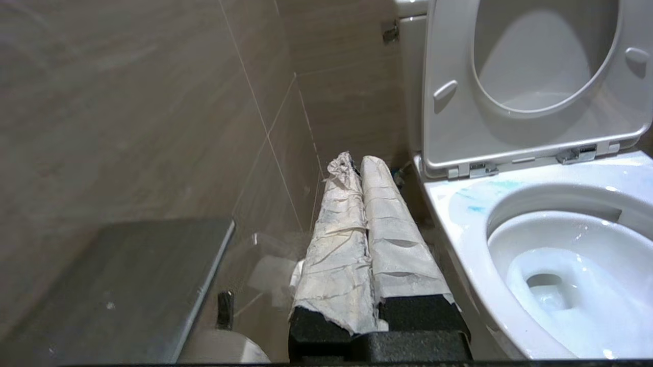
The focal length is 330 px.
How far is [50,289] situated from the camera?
7.92 inches

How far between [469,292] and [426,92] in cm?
34.4

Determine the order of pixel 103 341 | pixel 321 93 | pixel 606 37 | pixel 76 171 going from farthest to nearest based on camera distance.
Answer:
1. pixel 321 93
2. pixel 606 37
3. pixel 76 171
4. pixel 103 341

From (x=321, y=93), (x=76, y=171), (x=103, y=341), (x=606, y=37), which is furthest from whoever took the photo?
(x=321, y=93)

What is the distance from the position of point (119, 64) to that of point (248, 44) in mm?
351

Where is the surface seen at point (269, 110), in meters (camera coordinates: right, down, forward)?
(-0.121, -0.162, 0.665)

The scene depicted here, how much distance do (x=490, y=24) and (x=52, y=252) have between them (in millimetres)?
627

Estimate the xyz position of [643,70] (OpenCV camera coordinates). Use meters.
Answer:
(0.512, -0.196, 0.529)

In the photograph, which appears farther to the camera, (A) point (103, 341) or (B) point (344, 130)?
(B) point (344, 130)

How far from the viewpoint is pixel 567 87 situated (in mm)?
567

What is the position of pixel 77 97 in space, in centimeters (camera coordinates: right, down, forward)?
(-18.4, -6.8, 23.5)

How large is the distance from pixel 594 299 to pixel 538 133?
0.307 m

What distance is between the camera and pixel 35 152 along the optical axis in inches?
7.94

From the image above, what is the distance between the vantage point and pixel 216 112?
0.443 metres

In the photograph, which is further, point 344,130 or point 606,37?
point 344,130

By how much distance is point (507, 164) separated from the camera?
0.629 metres

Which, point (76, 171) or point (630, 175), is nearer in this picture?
point (76, 171)

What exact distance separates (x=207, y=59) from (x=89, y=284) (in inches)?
12.98

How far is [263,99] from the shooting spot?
638 millimetres

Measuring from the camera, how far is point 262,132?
0.618 meters

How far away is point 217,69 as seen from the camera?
0.457 m

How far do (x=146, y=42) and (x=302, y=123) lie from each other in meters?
0.639

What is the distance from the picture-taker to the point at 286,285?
64.4 cm
